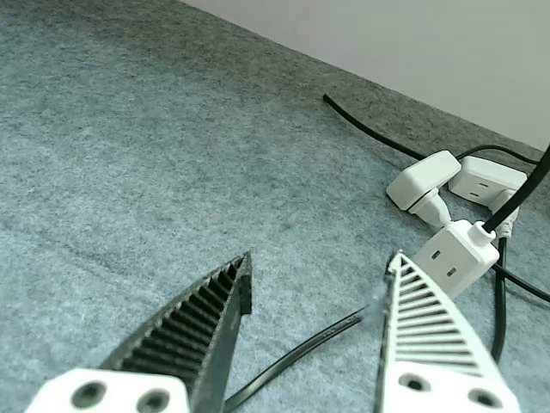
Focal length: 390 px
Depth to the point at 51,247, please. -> Depth: 20.1 centimeters.
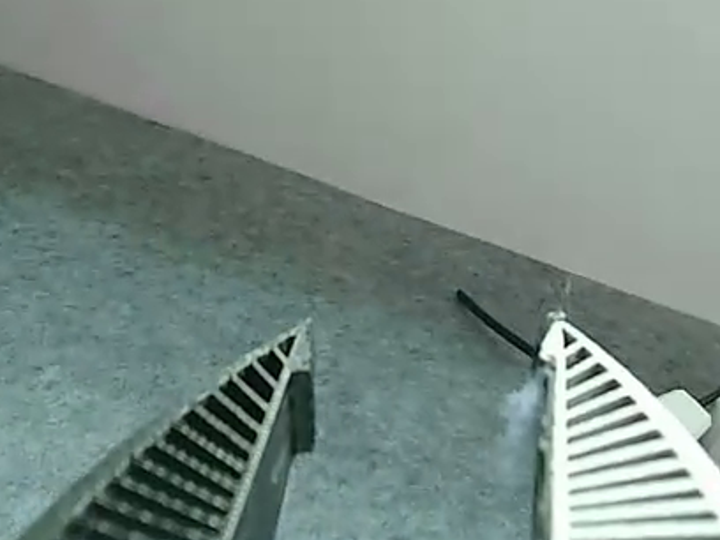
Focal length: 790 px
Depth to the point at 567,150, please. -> Depth: 42.9 centimeters.
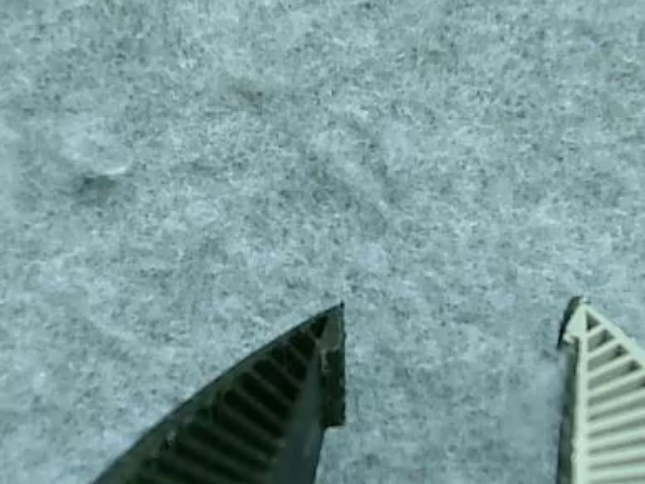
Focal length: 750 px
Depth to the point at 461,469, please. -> Depth: 13.6 centimeters.
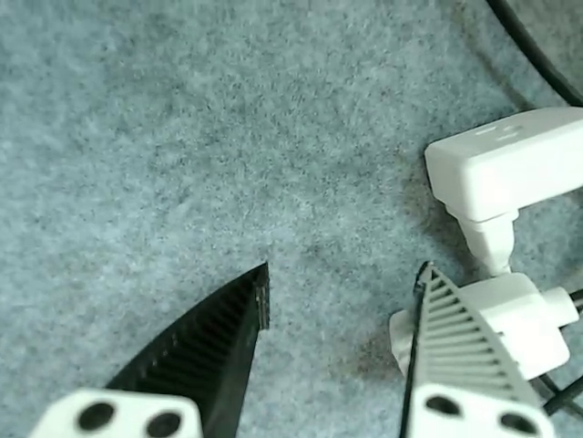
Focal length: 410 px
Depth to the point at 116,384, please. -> Depth: 8.2 centimeters.
